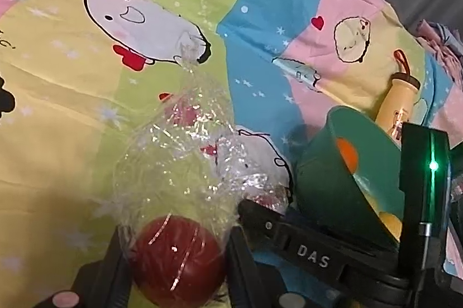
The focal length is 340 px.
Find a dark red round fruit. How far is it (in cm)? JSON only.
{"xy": [177, 268], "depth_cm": 9.7}
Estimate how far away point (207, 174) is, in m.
0.12
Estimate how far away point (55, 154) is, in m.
0.21
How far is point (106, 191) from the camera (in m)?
0.22
